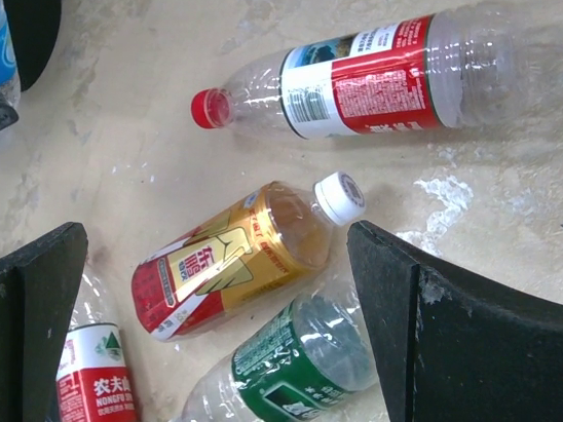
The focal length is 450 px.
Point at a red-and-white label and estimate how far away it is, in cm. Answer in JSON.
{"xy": [355, 90], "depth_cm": 24.8}
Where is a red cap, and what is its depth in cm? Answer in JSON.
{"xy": [211, 108], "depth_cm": 34.9}
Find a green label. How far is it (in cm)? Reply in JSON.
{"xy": [287, 391], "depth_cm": 24.5}
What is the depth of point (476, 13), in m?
0.217
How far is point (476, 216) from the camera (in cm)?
25.0
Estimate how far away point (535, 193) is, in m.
0.233
